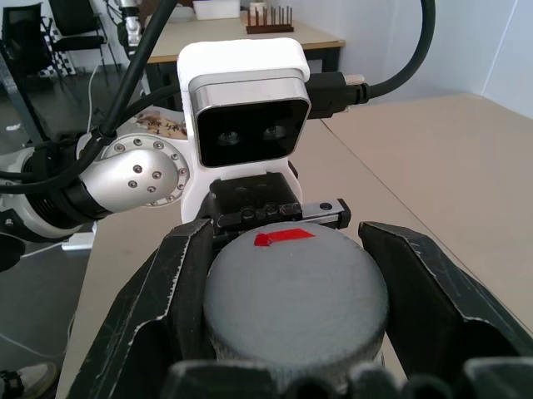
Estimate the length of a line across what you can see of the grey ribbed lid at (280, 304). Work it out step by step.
Actual size ≈ 4.3 cm
Edge pixels: (204, 308), (386, 299)
Apparent size = √((386 - 204)² + (308 - 299)²) = 182 px
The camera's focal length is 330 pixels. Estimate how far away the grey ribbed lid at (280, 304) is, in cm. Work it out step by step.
Distance from the camera = focal length × actual size / apparent size = 330 × 4.3 / 182 = 7.8 cm
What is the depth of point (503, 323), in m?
0.058
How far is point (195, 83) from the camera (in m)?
0.113
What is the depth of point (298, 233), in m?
0.098
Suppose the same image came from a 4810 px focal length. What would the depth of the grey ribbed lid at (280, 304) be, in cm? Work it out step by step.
Distance from the camera = focal length × actual size / apparent size = 4810 × 4.3 / 182 = 113.6 cm
